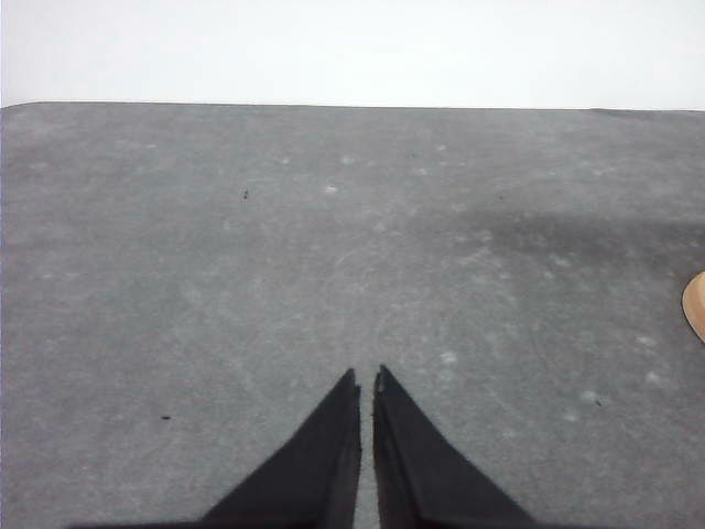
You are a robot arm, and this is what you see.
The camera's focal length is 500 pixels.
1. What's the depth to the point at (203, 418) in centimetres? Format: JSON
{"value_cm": 25.0}
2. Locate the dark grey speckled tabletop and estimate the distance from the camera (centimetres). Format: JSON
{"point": [275, 254], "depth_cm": 37.9}
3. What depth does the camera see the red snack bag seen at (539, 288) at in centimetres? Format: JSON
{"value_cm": null}
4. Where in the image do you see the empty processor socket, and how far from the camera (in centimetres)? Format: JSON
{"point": null, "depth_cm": null}
